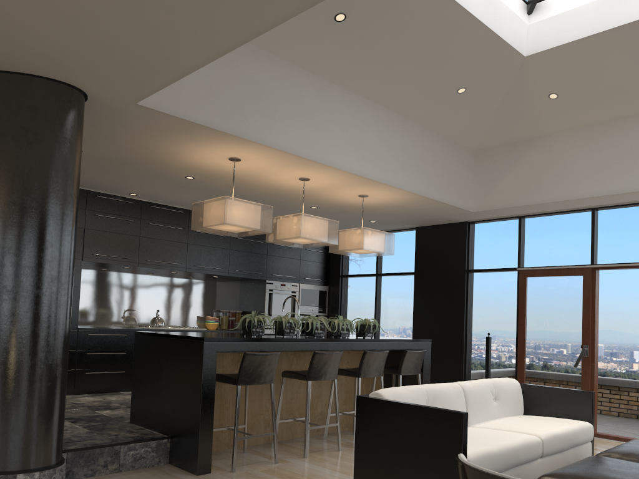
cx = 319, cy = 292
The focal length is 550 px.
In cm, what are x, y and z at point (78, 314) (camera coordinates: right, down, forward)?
(-322, 29, 736)

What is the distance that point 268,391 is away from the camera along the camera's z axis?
18.0ft

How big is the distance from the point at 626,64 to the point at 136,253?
5.91 meters

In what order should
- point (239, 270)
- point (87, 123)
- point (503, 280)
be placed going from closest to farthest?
point (87, 123) < point (503, 280) < point (239, 270)

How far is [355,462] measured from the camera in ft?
12.0

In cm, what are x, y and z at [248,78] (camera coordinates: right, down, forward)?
(-60, -181, 465)

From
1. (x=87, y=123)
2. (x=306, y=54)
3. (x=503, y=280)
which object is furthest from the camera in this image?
(x=503, y=280)

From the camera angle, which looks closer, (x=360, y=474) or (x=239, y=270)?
(x=360, y=474)

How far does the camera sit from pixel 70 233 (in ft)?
12.1

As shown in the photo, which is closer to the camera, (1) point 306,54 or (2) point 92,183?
(1) point 306,54

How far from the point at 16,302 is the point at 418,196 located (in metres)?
4.42

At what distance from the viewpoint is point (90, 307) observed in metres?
7.47

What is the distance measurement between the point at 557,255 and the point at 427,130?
2.33 metres

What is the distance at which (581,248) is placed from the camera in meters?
6.79

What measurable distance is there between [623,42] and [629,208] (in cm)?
211

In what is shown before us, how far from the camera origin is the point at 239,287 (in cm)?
920

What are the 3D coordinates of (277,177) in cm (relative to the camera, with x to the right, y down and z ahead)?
(-45, -122, 584)

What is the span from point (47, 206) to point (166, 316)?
4814 millimetres

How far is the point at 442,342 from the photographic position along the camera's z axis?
7999mm

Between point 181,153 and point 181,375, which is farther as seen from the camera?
point 181,153

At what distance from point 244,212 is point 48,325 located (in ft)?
6.58

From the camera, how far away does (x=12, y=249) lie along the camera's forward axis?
11.4 feet

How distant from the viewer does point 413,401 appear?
3755 millimetres
